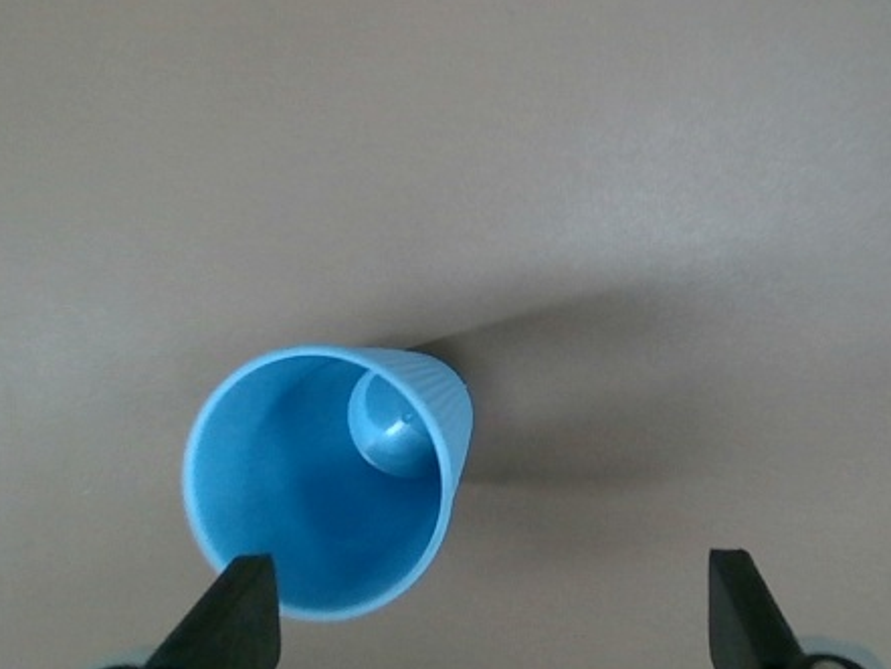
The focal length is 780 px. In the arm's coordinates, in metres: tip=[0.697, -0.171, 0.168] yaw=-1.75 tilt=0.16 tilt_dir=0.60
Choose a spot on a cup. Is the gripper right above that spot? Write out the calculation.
Cup: pixel (326, 453)
Where the gripper would land: (561, 422)
Gap right in the picture: about -0.095 m
Gap up in the picture: about -0.008 m
Picture right, in the arm's axes = (cos(yaw), sin(yaw)) = (cos(-1.75), sin(-1.75)) = (-0.178, -0.984)
Picture up, in the arm's axes = (-sin(yaw), cos(yaw)) = (0.984, -0.178)
Move = gap right * picture right + gap up * picture up = -0.095 * (-0.178, -0.984) + (-0.008) * (0.984, -0.178) = (0.009, 0.095) m
New position = tip + move = (0.697, -0.171) + (0.009, 0.095) = (0.706, -0.076) m
Distance to move = sqrt(0.009^2 + 0.095^2) = 0.095 m
Lined up (within 0.02 m)? 0.095 >= 0.02, so no
